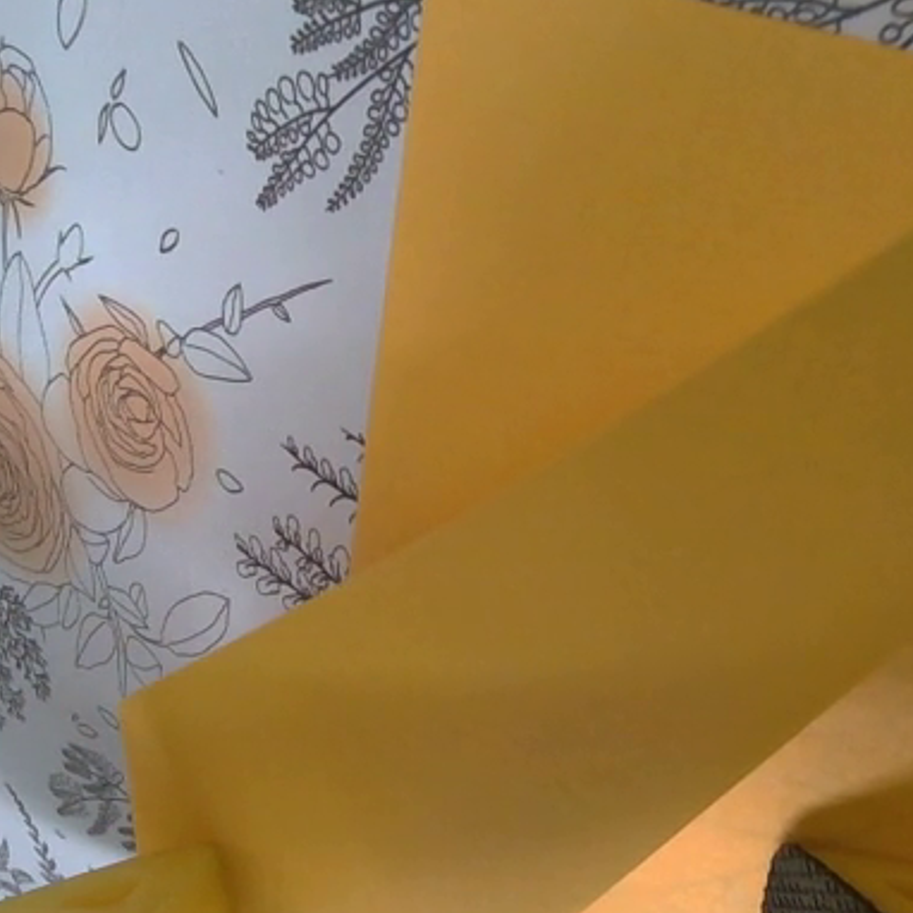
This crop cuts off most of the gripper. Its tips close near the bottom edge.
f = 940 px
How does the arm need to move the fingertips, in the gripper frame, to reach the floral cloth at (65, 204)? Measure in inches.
Head 2.3 in to the left, 2.3 in up and 2.2 in forward.

